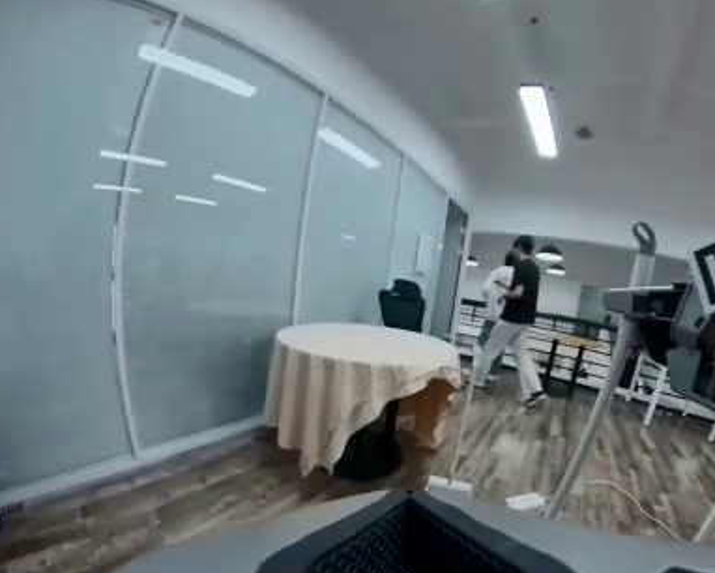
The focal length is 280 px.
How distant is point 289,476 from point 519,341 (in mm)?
2541

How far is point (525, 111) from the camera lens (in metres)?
2.761

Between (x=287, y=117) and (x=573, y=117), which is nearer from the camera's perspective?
(x=287, y=117)

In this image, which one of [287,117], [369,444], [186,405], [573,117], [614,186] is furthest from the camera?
[614,186]

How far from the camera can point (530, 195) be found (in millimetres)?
3917

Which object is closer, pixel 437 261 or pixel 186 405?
pixel 186 405

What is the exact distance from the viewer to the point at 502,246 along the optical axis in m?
5.069

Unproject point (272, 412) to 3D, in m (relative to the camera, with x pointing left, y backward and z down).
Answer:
(0.432, -1.277, 0.595)

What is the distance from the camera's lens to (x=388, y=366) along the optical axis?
106.6 centimetres

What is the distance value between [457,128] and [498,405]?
3596mm

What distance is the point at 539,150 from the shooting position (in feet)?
9.105

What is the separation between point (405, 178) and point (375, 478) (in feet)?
8.842

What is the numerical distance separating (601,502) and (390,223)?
2.799 m

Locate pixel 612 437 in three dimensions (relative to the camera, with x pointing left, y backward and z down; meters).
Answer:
(-2.353, -1.709, 1.294)

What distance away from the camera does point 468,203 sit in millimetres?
4249

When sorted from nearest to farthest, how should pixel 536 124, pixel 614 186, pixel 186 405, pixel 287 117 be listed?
pixel 186 405 → pixel 287 117 → pixel 536 124 → pixel 614 186

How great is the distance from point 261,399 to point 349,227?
58.09 inches

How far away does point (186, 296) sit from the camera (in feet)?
4.734

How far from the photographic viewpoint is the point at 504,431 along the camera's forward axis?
1.888 metres

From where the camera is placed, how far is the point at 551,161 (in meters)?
3.701

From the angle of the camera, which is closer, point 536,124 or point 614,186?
point 536,124

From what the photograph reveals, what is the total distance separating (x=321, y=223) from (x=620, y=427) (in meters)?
3.434

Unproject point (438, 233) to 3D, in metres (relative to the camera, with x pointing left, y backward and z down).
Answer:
(-1.033, -3.621, -0.717)
